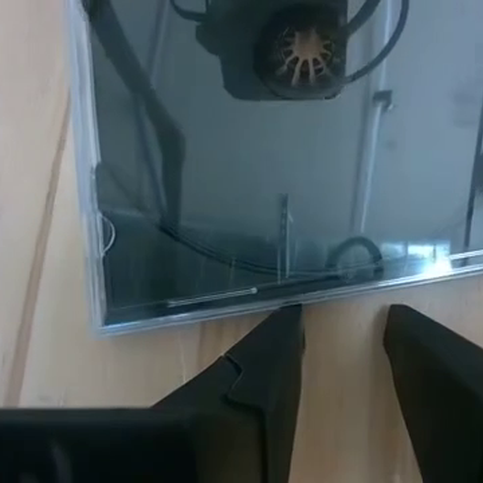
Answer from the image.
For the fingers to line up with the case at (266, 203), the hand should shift 0.019 metres to the left.
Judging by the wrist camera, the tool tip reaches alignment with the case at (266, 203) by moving up.
